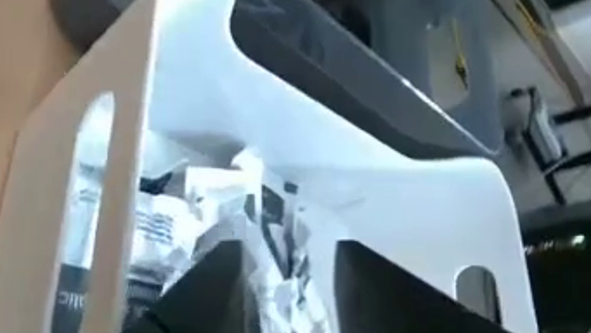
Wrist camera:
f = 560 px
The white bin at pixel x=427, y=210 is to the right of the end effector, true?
Yes
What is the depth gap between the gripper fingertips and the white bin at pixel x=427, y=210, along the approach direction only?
13.7 centimeters more.
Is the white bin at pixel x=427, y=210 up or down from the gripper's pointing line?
It's down in the gripper's frame.
